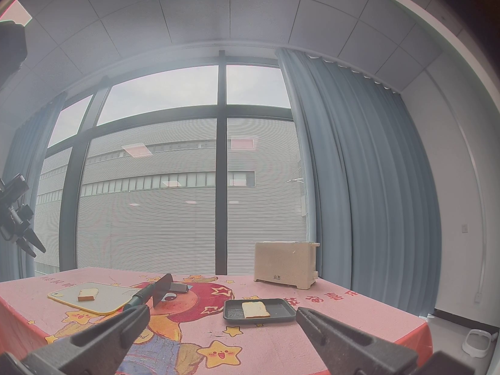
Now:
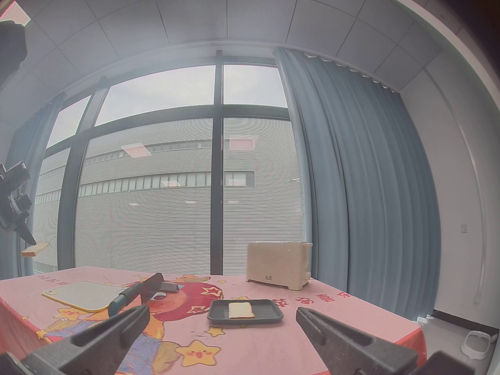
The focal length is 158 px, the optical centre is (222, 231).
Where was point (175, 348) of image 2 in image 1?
[196, 350]
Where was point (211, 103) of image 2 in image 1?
[215, 103]
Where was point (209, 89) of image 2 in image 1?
[210, 89]
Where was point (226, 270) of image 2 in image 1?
[230, 270]
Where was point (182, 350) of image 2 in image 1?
[204, 351]
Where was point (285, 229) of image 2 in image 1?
[288, 229]
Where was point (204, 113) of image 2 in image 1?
[206, 114]
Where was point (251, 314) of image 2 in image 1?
[266, 313]
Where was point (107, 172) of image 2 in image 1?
[109, 172]
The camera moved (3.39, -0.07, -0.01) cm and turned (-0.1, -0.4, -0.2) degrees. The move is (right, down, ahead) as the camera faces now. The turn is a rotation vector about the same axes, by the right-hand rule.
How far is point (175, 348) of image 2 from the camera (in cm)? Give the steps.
Match in image 1: (196, 350)
Lens distortion: too large to triangulate
Depth by eye ≈ 20.4 cm
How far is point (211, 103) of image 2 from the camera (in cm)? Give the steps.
Match in image 1: (215, 103)
Lens distortion: too large to triangulate
Depth by eye ≈ 110.9 cm
